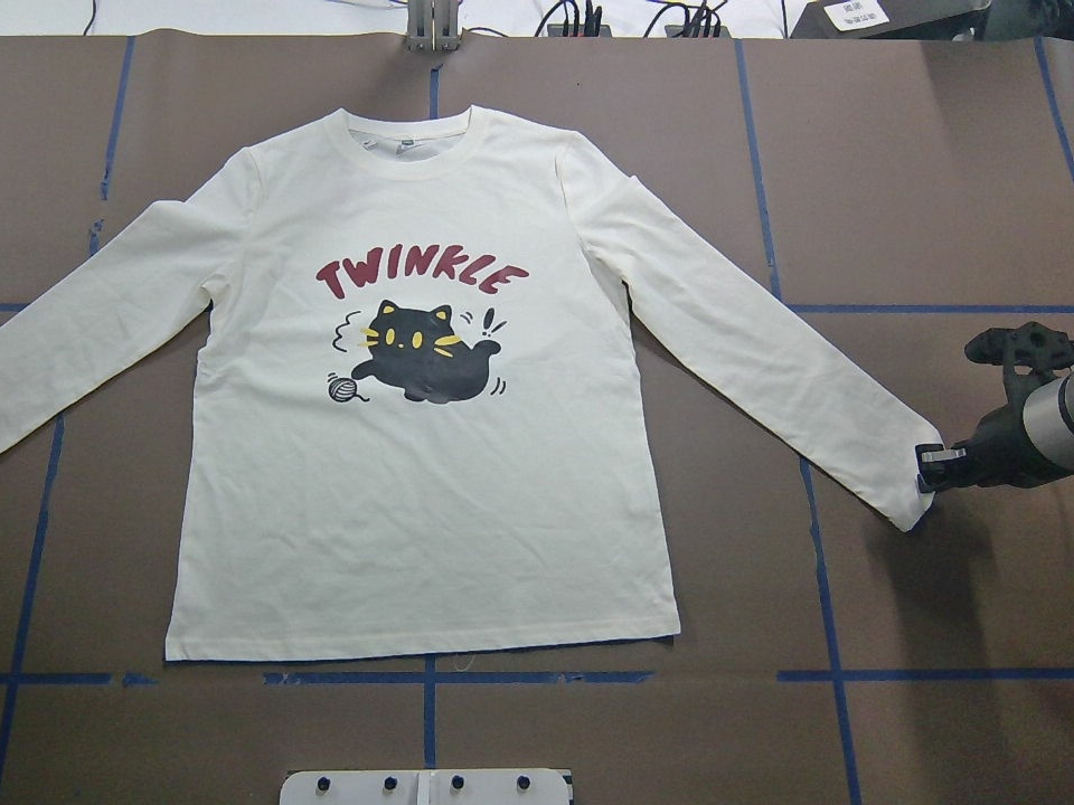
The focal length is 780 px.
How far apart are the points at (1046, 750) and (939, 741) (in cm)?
10.3
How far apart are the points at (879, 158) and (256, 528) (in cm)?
87.7
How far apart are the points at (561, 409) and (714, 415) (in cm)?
16.9
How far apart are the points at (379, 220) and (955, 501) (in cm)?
70.6
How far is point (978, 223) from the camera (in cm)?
94.8
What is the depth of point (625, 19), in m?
1.200
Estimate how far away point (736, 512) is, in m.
0.822
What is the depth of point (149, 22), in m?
1.182
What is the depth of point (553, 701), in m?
0.755
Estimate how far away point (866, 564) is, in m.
0.801
